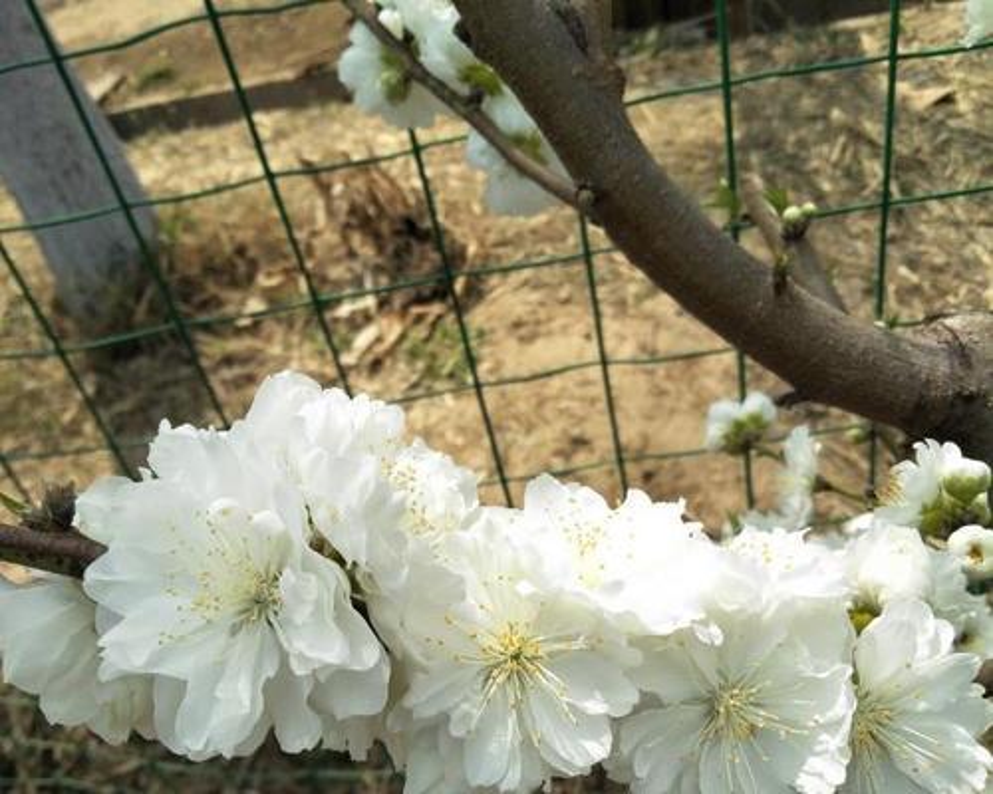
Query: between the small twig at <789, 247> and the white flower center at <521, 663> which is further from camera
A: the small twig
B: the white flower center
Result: A
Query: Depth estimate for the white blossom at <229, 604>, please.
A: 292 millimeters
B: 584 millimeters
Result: A
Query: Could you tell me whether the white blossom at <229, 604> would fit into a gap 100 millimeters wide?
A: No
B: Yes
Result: B
